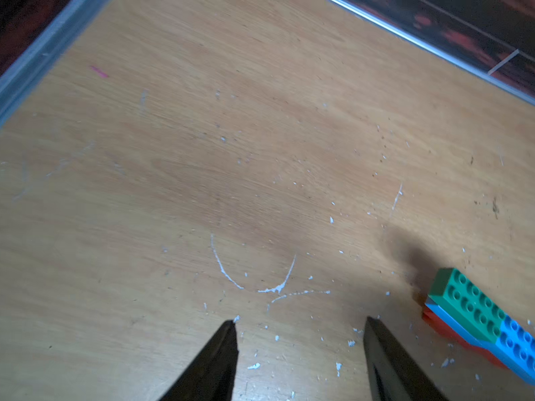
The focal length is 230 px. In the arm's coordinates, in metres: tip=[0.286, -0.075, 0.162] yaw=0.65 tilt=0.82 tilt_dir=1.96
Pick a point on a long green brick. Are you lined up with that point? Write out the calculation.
Long green brick: at (455, 294)
Going straight down, the gripper lands at: (257, 299)
Gap right in the image ≈ 0.176 m
Gap up in the image ≈ 0.005 m
Image right, in the arm's axes = (cos(yaw), sin(yaw)) = (cos(0.65), sin(0.65)) = (0.796, 0.605)
Image up, in the arm's axes = (-sin(yaw), cos(yaw)) = (-0.605, 0.796)
Move = gap right · image right + gap up · image up = 0.176 · (0.796, 0.605) + 0.005 · (-0.605, 0.796) = (0.137, 0.110) m
Target = tip + move = (0.286, -0.075) + (0.137, 0.110) = (0.423, 0.035) m
Distance to move = √(0.137² + 0.110²) = 0.176 m
Lined up (within 0.02 m)? 0.176 ≥ 0.02, so no
